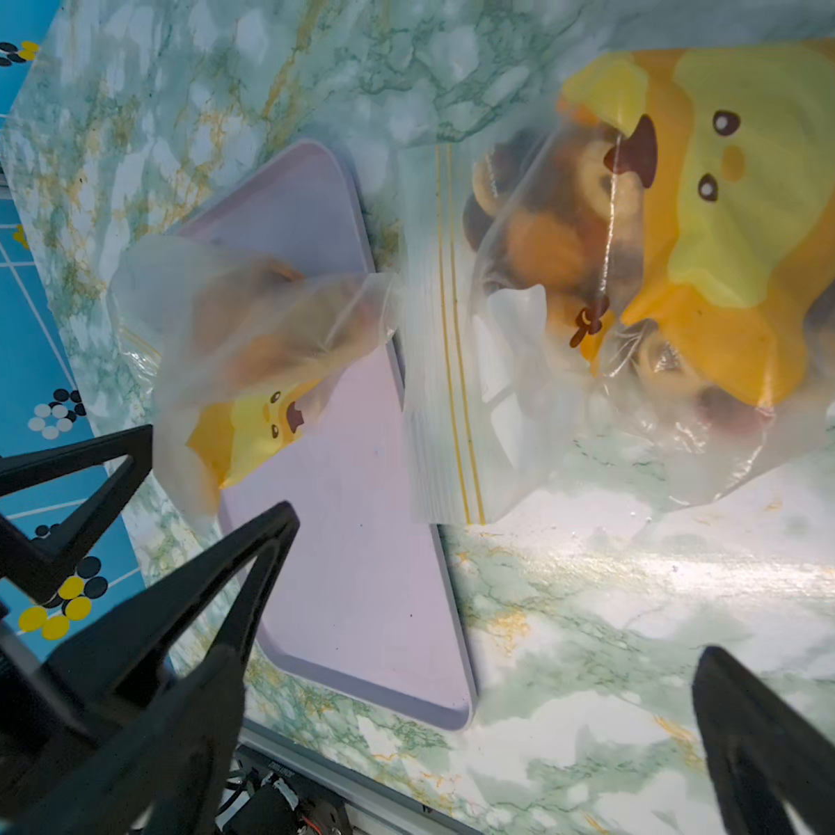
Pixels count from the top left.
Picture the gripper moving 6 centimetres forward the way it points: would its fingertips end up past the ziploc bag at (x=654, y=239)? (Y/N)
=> N.
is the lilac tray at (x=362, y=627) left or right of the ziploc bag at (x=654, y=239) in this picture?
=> left
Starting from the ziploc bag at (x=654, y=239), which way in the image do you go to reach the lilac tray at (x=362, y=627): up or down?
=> down
